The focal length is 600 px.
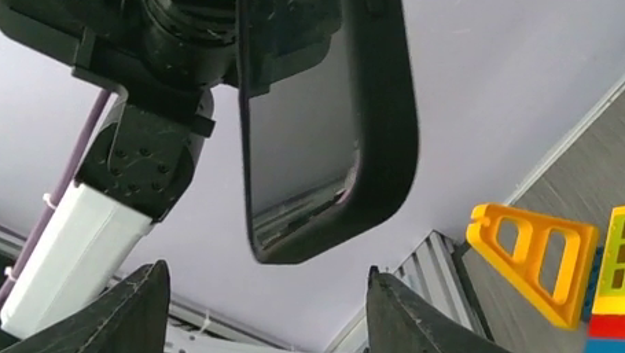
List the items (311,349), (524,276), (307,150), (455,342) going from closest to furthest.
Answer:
(455,342)
(307,150)
(524,276)
(311,349)

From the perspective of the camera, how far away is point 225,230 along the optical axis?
0.796m

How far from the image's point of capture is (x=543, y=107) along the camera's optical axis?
2.402ft

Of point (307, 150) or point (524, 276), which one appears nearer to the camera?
point (307, 150)

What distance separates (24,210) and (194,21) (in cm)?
61.7

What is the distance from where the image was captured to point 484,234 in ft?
1.608

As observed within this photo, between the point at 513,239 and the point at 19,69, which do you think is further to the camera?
the point at 19,69

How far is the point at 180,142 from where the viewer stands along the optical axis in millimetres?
324

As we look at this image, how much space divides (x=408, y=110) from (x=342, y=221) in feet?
0.074

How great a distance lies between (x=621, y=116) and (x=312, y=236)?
596mm

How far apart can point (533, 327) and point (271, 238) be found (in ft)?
1.699

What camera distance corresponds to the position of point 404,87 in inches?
4.00

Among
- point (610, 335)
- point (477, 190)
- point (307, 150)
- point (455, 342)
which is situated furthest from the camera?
point (477, 190)

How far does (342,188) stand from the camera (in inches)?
4.04

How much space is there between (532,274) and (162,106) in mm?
347

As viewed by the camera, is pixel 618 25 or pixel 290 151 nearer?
pixel 290 151

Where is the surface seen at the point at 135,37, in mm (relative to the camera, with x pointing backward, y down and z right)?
(-303, -71, -91)

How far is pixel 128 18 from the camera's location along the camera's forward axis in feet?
0.968

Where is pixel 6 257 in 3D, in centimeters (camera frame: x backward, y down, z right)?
(-76.3, 10.8, -41.0)

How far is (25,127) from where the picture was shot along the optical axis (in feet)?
2.309

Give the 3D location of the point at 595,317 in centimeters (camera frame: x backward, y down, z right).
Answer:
(-48.5, 11.5, 22.7)

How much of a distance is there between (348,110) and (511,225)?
505mm

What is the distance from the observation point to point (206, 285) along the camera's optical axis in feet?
2.765
